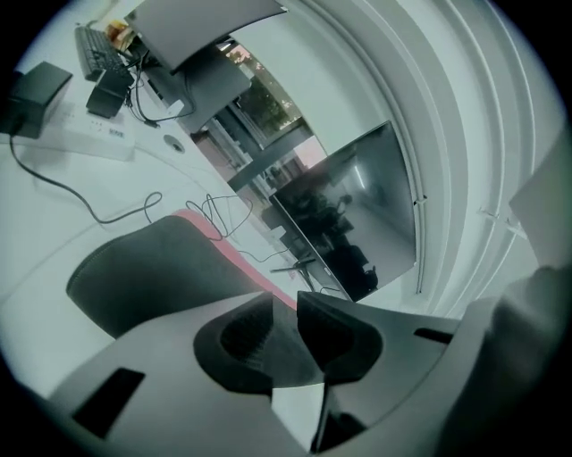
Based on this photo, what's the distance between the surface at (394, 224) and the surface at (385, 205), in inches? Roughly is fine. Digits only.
4
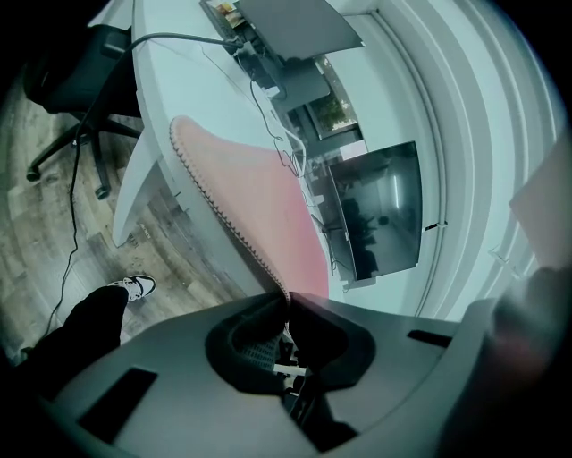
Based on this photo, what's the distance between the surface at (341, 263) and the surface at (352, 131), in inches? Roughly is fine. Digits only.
34
